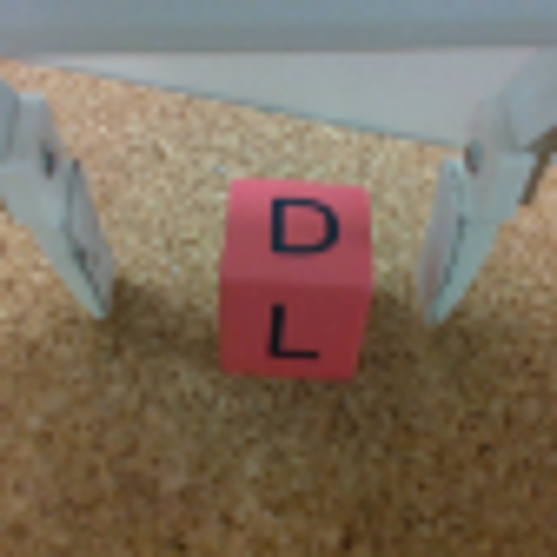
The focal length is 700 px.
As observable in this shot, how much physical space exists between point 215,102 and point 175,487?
15.2 cm

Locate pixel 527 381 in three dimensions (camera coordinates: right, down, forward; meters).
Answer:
(0.062, 0.026, 0.181)

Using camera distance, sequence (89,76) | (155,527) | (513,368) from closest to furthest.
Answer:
(155,527) < (513,368) < (89,76)

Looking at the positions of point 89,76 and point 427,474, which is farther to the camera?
point 89,76

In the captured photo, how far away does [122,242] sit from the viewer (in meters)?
0.206

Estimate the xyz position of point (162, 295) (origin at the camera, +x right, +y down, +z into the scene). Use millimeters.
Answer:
(-34, 4, 193)

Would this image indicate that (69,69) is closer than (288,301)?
No

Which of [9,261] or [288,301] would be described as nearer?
[288,301]

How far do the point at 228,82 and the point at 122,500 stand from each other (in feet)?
0.522

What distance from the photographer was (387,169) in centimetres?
23.8

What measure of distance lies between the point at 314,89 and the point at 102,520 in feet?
0.536

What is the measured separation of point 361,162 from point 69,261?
0.354 ft

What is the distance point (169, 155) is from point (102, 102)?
0.040 metres

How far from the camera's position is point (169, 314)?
0.189 m

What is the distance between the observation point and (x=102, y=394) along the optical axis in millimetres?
171

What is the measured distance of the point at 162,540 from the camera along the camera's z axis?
0.148 m

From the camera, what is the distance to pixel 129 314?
0.188m

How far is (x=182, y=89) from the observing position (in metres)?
0.261

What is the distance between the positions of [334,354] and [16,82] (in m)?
0.168

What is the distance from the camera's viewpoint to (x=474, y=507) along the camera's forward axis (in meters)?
0.157

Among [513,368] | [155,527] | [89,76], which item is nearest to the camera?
[155,527]

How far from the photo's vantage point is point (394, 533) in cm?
15.1

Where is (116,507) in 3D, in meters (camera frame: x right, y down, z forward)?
(-0.037, 0.049, 0.152)
